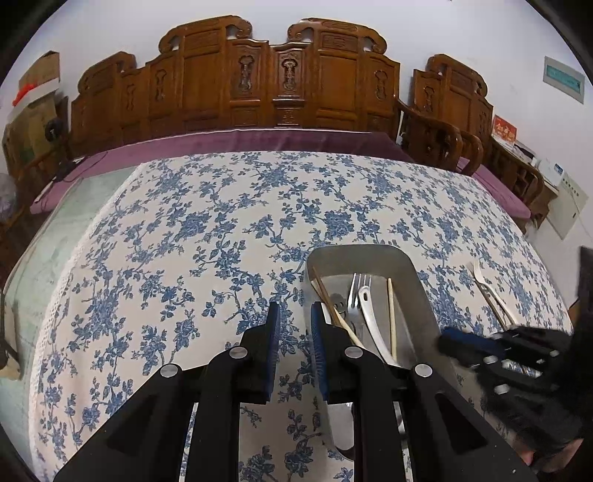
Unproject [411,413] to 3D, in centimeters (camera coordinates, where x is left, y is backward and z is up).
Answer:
(-3.6, -5.1, -5.0)

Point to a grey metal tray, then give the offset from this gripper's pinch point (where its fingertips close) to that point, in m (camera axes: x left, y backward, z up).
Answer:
(355, 252), offset (-0.068, -0.123, 0.034)

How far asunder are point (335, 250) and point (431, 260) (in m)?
0.18

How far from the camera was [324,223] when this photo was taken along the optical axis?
13.89 inches

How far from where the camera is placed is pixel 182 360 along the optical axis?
0.20 meters

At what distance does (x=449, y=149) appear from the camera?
0.63 m

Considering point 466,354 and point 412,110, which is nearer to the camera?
point 466,354

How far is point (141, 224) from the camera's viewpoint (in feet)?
1.09

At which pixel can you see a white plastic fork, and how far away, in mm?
(482, 281), 284 mm

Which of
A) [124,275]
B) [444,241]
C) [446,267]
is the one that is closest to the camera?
[124,275]

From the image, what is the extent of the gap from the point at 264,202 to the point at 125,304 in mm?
273

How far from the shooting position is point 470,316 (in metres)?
0.24

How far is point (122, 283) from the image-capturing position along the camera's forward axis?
0.25 metres

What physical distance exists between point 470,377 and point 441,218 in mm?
318

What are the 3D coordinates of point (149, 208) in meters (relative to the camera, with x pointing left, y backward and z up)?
(0.276, -0.360, 0.083)

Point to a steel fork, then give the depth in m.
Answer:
(353, 295), 0.258 m

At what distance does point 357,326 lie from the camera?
235 millimetres

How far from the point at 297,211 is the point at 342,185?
5.26 inches

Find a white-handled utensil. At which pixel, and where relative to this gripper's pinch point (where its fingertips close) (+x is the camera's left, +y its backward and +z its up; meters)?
[373,323], offset (-0.085, -0.102, -0.043)

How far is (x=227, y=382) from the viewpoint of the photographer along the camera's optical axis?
0.06 metres

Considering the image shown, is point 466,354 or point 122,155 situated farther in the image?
point 122,155
